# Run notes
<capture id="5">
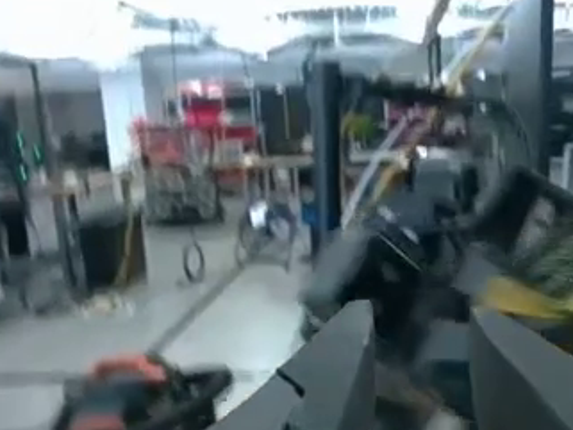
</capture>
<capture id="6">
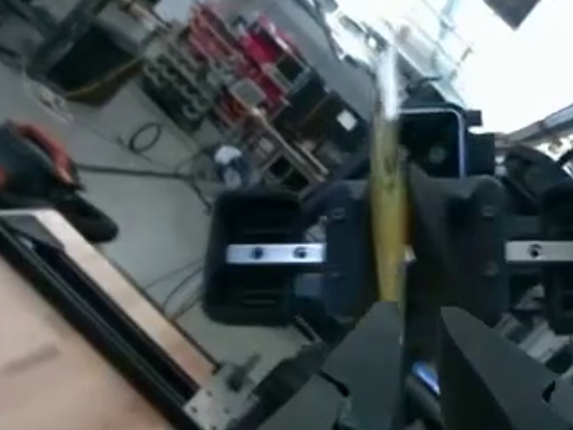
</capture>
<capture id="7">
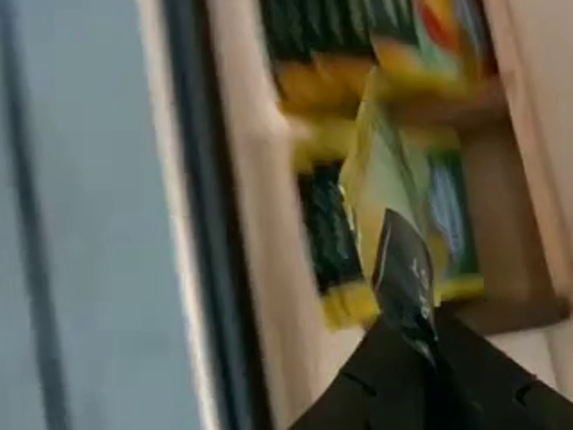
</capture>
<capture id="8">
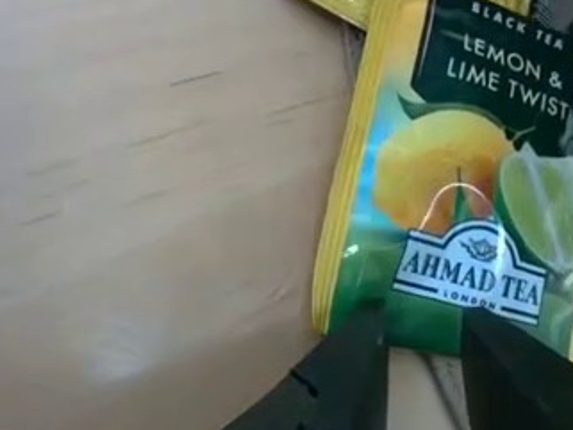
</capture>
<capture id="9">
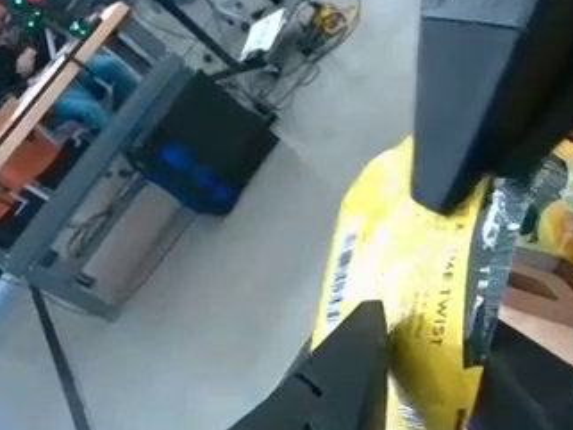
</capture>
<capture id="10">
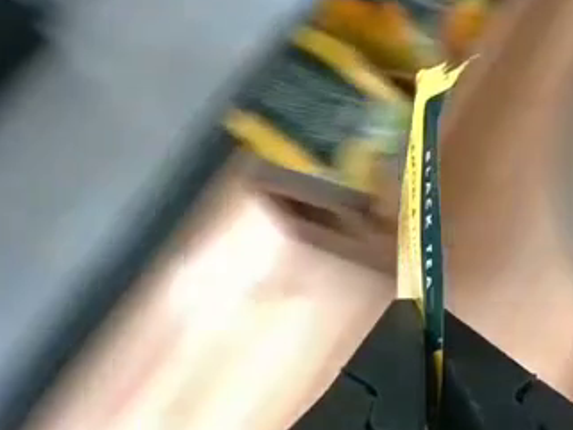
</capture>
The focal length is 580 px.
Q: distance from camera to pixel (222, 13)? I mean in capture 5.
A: approx. 16.1 feet
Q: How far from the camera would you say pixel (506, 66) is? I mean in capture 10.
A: approx. 0.9 feet
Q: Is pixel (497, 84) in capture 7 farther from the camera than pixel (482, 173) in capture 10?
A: no
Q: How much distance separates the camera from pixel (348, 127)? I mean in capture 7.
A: approx. 0.7 feet
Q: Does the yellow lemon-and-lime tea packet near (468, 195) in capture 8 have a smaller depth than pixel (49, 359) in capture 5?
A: yes
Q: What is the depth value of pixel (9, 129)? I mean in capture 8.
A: approx. 0.3 feet
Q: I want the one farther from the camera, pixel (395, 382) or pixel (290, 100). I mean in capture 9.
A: pixel (290, 100)
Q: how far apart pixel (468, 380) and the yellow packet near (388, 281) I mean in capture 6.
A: approx. 0.3 feet
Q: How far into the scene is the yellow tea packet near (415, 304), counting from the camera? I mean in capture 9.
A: approx. 0.3 feet
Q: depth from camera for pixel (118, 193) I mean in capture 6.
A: approx. 12.1 feet
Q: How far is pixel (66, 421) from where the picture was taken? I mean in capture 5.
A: approx. 5.5 feet
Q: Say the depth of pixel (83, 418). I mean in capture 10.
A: approx. 1.0 feet
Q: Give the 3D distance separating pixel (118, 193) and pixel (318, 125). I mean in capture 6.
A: approx. 6.1 feet
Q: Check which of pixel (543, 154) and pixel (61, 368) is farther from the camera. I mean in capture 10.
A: pixel (61, 368)
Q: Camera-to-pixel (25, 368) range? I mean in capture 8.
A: approx. 0.3 feet
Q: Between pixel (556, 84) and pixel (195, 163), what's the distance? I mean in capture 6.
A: approx. 9.6 feet
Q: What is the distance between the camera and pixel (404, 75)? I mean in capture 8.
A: approx. 0.3 feet
